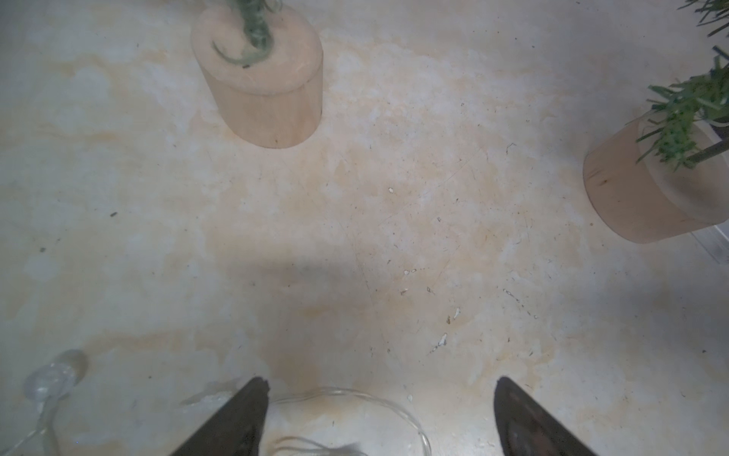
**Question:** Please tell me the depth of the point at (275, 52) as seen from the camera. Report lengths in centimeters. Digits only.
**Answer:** 15.6

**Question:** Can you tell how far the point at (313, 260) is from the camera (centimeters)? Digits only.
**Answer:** 17.9

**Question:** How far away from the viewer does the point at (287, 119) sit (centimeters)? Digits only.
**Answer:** 17.1

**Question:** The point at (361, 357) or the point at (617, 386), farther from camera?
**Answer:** point at (617, 386)

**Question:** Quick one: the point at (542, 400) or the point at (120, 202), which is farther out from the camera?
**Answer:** point at (542, 400)

